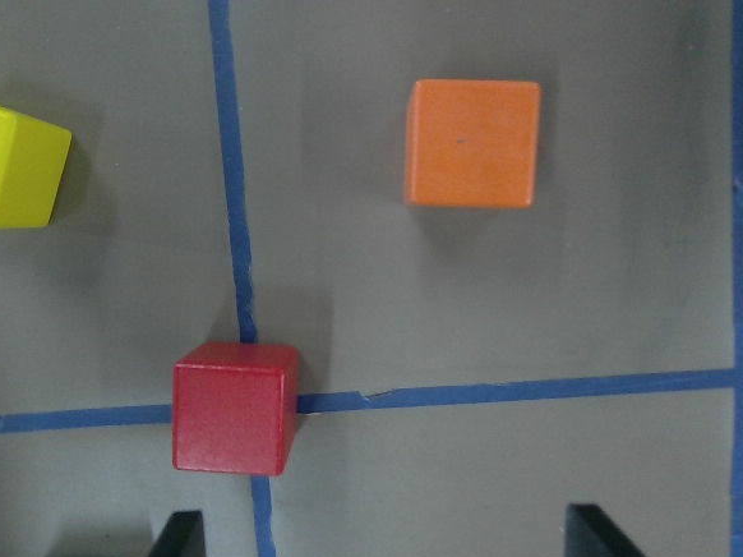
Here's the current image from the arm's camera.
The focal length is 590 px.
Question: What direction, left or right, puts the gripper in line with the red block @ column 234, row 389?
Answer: Left.

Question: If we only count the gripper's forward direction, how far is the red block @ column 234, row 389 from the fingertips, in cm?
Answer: Roughly 10.0cm ahead of the tips.

